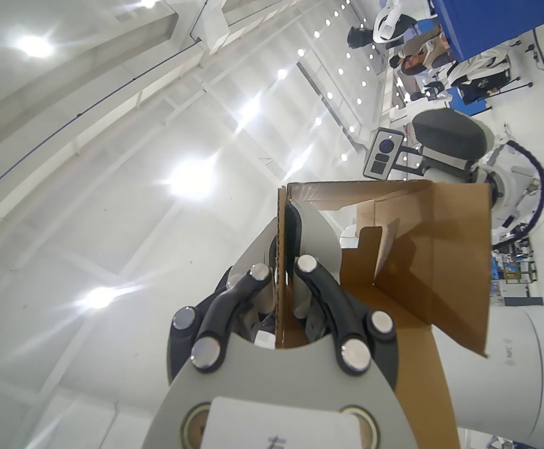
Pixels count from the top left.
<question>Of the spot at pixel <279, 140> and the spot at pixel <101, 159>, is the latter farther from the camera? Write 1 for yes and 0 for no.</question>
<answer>0</answer>
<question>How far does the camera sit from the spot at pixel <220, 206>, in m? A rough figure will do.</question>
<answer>Approximately 4.4 m.</answer>
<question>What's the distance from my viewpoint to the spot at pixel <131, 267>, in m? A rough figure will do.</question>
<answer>Approximately 3.6 m.</answer>
